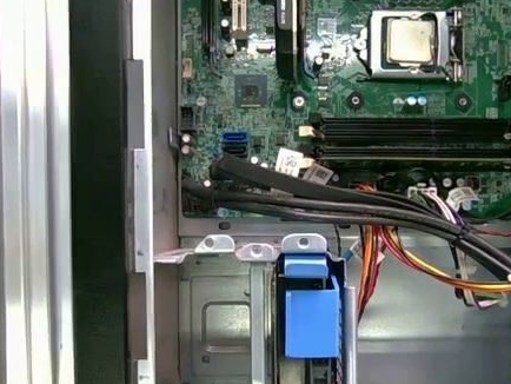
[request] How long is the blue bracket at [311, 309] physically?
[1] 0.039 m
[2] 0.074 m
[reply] [1] 0.039 m
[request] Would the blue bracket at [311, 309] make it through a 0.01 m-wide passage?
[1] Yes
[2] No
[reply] [2] No
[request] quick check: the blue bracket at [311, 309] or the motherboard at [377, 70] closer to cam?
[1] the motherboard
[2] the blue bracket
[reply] [2] the blue bracket
